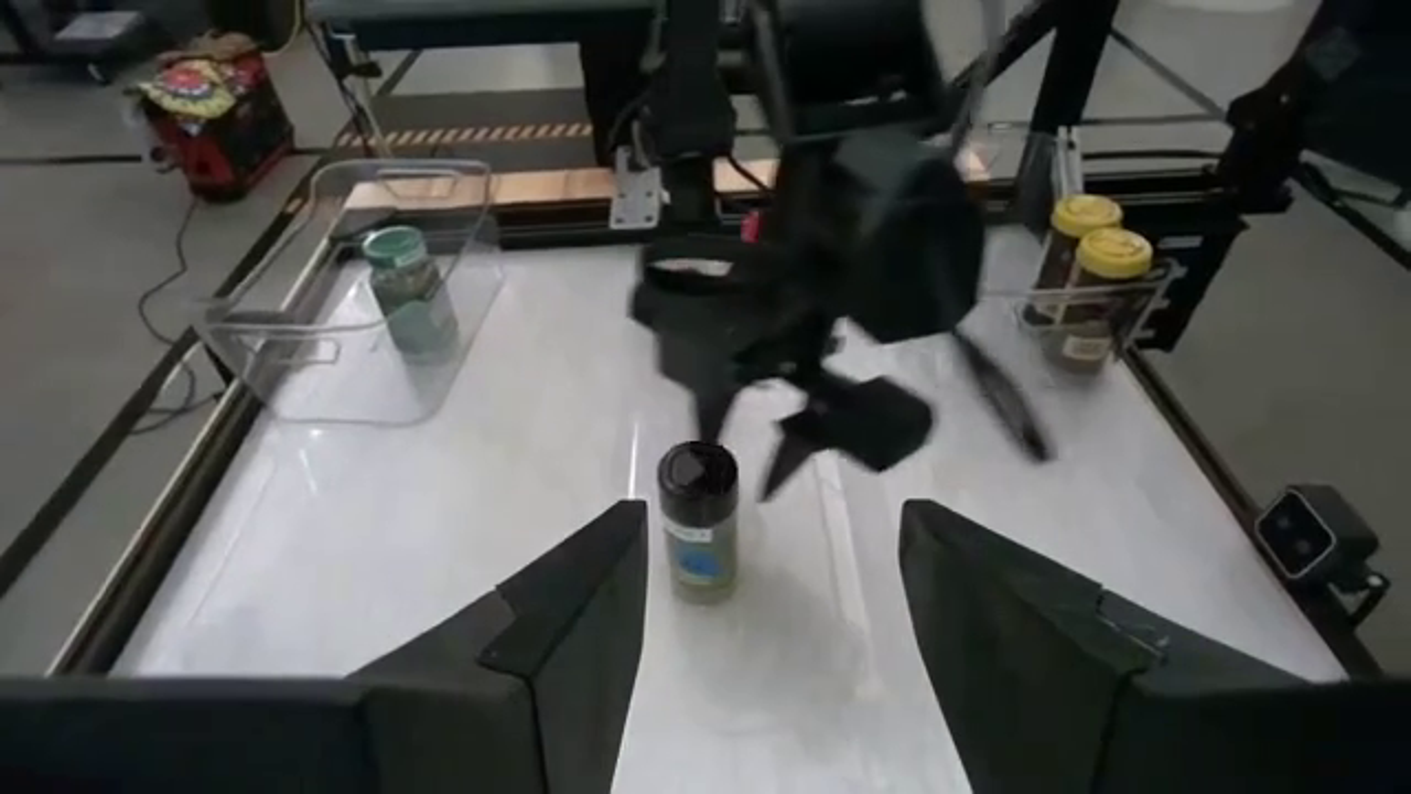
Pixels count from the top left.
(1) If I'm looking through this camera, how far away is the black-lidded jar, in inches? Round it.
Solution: 15
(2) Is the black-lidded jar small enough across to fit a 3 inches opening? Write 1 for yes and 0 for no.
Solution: 1
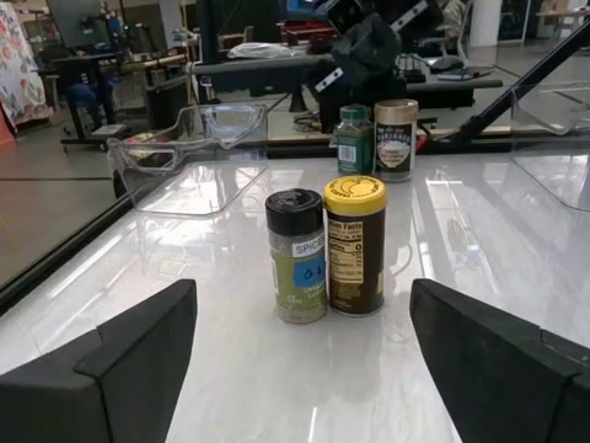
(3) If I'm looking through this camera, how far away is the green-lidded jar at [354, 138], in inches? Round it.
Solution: 23
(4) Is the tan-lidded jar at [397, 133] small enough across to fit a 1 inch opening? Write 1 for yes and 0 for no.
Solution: 0
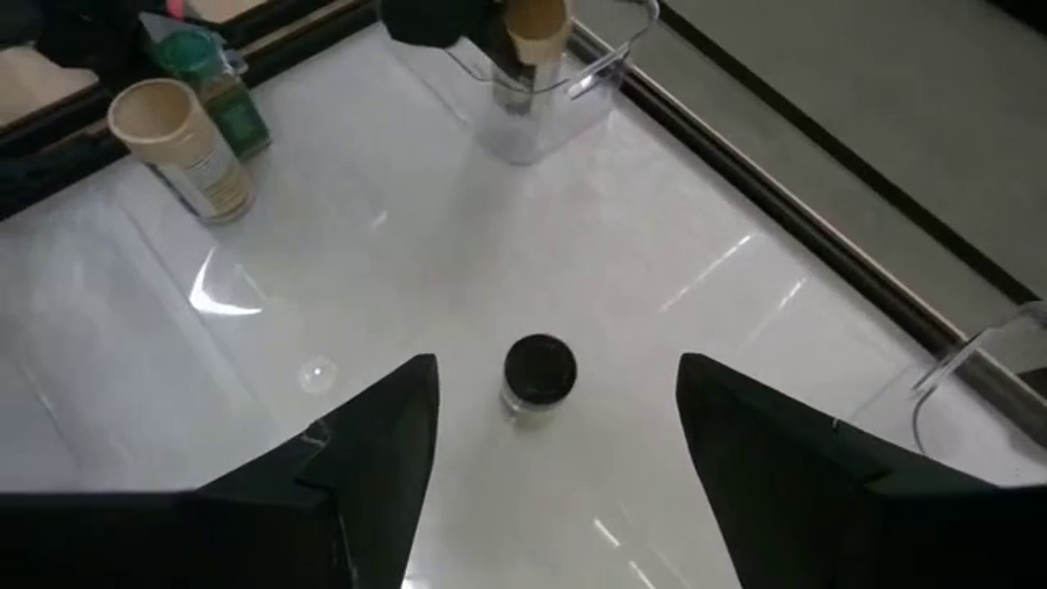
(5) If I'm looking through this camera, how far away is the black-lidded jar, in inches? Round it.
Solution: 13
